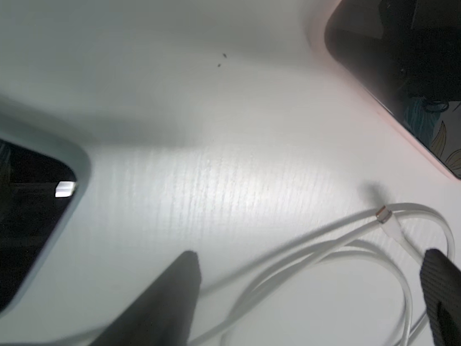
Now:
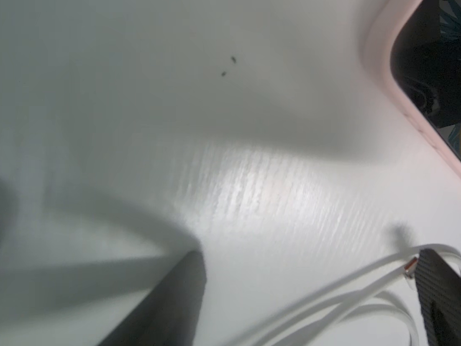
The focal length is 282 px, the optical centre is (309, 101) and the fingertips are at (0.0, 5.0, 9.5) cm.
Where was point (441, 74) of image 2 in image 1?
[377, 49]
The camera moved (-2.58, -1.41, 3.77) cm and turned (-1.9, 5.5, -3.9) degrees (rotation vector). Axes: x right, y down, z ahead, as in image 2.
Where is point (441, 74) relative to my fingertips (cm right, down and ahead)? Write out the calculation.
Same point in image 1: (377, 49)
Lens distortion: small
Without the rotation = (377, 49) rotated by (1.9, -5.5, 3.9) degrees = (353, 44)
Shift in x = 353 - 441 = -88 px
Pixels from centre = 353 - 309 = 44 px
Depth = (focal length * move right - pixels from centre * move ahead) / shift = (282 * (-2.58) - 44 * 3.77) / (-88) = (-727.56 - 165.88) / (-88) = -893.44 / (-88) = 10.2 cm
Right of the camera = (x - centre x) * depth / focal length = (441 - 309) * 10.2 / 282 = 4.8 cm
Down from the camera = (y - centre y) * depth / focal length = (74 - 101) * 10.2 / 282 = -1.0 cm
Offset = (right, down, depth) - fingertips = (4.8, -1.0, 10.2) - (0.0, 5.0, 9.5) = (4.8, -6.0, 0.7) cm
Would the fingertips close on that exact spot? no
